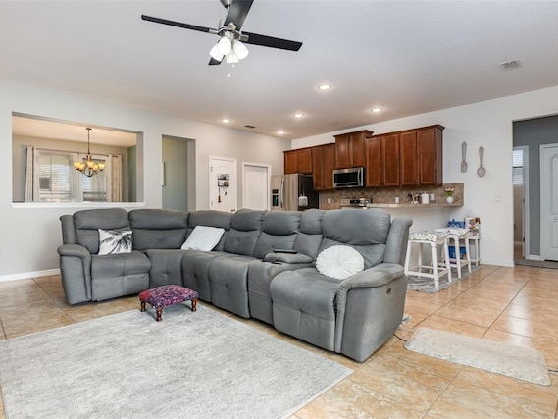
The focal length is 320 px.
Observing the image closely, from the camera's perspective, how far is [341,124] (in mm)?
6860

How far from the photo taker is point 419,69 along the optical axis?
4060 mm

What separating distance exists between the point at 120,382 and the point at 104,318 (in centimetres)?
132

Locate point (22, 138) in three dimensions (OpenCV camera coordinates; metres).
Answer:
(-6.30, -1.73, 7.88)

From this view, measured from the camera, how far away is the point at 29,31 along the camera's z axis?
3.20 meters

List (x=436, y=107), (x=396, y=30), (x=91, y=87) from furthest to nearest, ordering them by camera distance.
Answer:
(x=436, y=107) → (x=91, y=87) → (x=396, y=30)

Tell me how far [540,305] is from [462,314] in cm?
98

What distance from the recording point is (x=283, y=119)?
6.39 meters

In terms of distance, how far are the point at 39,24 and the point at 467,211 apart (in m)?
6.51

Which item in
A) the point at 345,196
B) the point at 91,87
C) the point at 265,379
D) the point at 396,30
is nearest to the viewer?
the point at 265,379

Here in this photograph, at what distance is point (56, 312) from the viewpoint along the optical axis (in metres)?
3.26

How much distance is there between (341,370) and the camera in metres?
2.05

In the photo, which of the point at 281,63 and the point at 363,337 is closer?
the point at 363,337

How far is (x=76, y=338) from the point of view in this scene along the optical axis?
2608 millimetres

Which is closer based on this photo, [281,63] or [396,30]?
[396,30]

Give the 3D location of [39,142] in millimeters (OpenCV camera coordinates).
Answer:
(-6067, -1693, 8142)

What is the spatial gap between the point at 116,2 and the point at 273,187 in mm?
5488

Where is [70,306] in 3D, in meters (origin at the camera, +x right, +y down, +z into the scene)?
(-2.24, 1.04, 3.44)

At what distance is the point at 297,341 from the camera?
2.51 meters

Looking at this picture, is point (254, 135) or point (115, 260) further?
point (254, 135)

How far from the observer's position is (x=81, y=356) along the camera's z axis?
228 cm

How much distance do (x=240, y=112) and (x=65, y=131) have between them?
459 centimetres

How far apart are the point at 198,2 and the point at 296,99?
2661 millimetres
